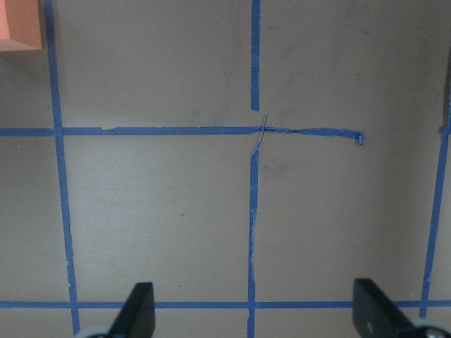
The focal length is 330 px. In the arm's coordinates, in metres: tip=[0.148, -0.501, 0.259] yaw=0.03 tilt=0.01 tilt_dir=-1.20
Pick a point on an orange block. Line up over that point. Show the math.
Orange block: at (19, 14)
Where the gripper would land: (237, 191)
Offset right in the image ≈ -0.227 m
Offset up in the image ≈ 0.206 m
Image right, in the arm's axes = (cos(yaw), sin(yaw)) = (cos(0.03), sin(0.03)) = (1.000, 0.030)
Image up, in the arm's axes = (-sin(yaw), cos(yaw)) = (-0.030, 1.000)
Move = offset right × image right + offset up × image up = -0.227 × (1.000, 0.030) + 0.206 × (-0.030, 1.000) = (-0.233, 0.199) m
Target = tip + move = (0.148, -0.501) + (-0.233, 0.199) = (-0.085, -0.302) m
Length of the move = √((-0.233)² + 0.199²) = 0.306 m
Lined up before the move (within 0.02 m)? 0.306 ≥ 0.02, so no
